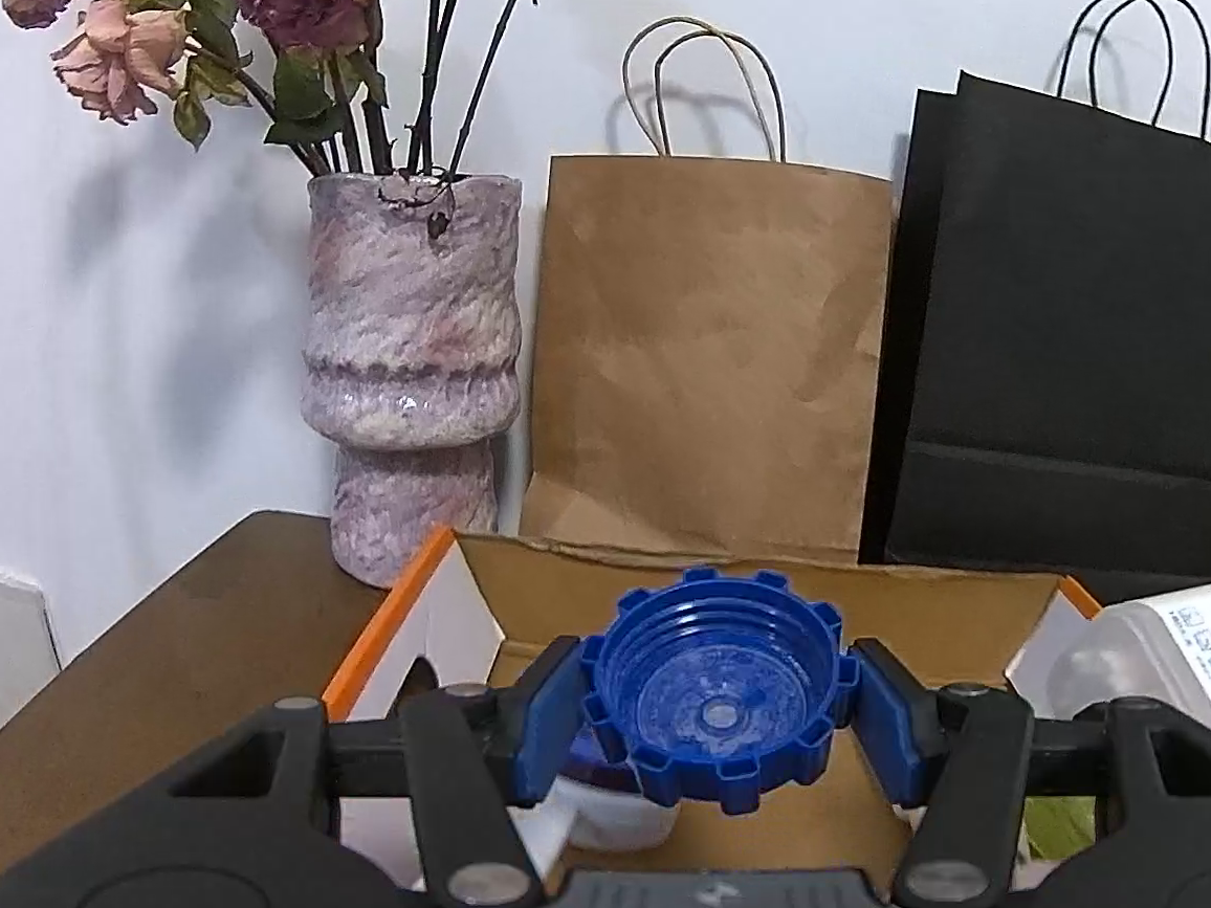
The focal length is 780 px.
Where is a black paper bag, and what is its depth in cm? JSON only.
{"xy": [1105, 338], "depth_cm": 38.7}
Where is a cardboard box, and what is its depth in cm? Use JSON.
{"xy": [477, 603], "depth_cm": 36.9}
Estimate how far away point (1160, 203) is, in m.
0.366
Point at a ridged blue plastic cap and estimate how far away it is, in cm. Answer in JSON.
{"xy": [722, 683], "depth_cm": 14.8}
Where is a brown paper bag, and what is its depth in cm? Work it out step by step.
Location: (710, 295)
Edges: (541, 271), (883, 305)
Span in the image = sqrt((883 - 541)^2 + (305 - 271)^2) = 344 px
Physical span: about 20.3 cm
Depth = focal length * physical span / span in the image = 780 * 20.3 / 344 = 46.0 cm
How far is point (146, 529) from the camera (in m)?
0.548
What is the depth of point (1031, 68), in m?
0.440
